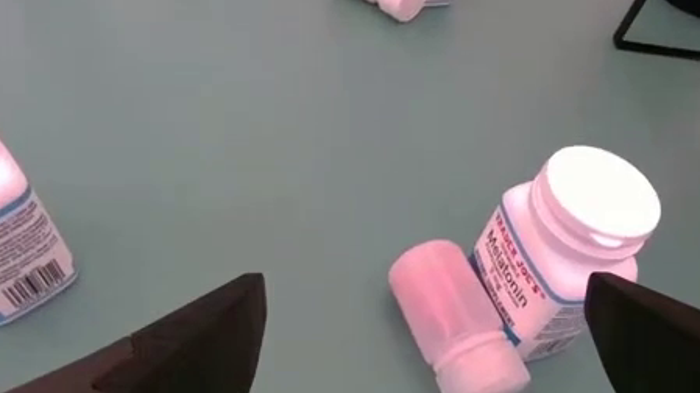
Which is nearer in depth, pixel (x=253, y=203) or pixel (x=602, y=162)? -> Pixel (x=602, y=162).
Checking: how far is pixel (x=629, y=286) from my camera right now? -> 9.3 cm.
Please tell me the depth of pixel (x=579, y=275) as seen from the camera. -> 16.3 cm.
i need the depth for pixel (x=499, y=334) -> 18.0 cm.
